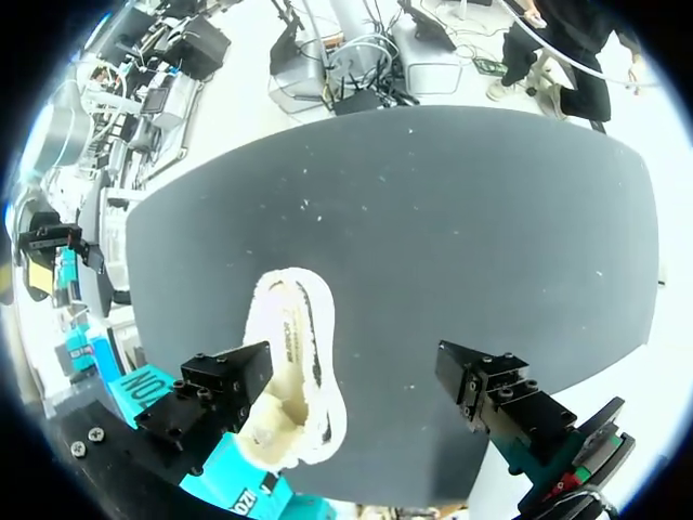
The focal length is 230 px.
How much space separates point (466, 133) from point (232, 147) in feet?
4.442

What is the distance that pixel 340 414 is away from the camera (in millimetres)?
247

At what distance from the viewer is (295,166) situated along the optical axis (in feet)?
0.787

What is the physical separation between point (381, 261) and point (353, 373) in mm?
133

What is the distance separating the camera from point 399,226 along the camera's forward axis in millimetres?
221

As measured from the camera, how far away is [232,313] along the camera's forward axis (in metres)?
0.280

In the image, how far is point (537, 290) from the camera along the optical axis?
19.0cm

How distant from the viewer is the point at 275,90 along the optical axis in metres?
0.682

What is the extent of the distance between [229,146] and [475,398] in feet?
4.969

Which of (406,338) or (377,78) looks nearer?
(406,338)

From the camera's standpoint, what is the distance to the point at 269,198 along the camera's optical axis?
25.1 cm

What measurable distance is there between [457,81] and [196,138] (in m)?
1.647

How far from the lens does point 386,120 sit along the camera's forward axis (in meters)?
0.212

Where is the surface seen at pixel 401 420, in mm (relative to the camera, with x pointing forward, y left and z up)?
(240, -61, -197)

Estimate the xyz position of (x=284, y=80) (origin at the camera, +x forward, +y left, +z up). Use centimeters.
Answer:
(66.3, 27.6, 74.4)

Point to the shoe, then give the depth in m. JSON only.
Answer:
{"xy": [287, 359], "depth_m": 0.238}

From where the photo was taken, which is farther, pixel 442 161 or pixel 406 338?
pixel 406 338

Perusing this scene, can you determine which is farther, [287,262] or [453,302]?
[287,262]
